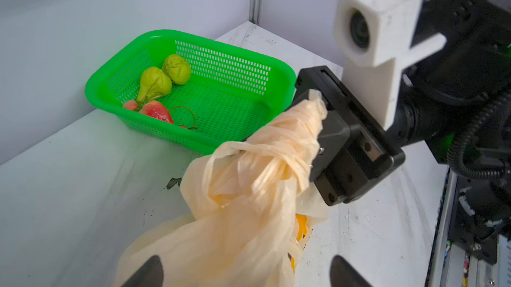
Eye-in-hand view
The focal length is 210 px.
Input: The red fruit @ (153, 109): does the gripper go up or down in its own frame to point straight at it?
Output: down
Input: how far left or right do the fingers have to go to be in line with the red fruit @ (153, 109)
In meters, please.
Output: left 0.186 m
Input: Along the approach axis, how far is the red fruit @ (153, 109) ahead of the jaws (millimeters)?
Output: about 351 mm
